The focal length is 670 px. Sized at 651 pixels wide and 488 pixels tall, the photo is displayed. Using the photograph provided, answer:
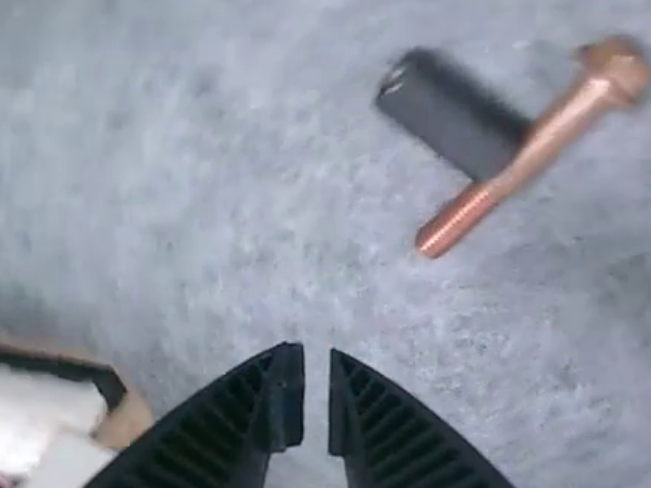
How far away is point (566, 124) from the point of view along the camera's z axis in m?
0.164

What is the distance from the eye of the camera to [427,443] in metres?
0.101

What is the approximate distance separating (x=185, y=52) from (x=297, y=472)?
6.16 inches

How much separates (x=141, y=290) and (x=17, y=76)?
7.2 cm

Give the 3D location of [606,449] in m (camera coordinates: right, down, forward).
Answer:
(0.097, 0.071, 0.228)

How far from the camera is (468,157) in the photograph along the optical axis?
0.551 ft

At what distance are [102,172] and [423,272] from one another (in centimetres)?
9.9

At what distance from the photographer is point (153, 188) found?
0.202m

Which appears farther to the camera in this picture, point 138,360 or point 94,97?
point 138,360

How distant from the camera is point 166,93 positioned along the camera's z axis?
0.186m

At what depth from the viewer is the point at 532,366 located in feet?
0.705

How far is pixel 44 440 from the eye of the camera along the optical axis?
0.229 metres

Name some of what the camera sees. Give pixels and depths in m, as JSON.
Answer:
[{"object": "black sleeve", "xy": [451, 115], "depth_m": 0.164}, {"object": "loose copper bolt", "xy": [533, 151], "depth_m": 0.169}]

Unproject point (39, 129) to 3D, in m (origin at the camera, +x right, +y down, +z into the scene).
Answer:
(-0.081, -0.033, 0.197)

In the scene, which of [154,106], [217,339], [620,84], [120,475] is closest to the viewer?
[120,475]

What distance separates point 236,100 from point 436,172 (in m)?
0.058

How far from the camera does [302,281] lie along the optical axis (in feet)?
0.691

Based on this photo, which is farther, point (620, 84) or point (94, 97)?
point (94, 97)
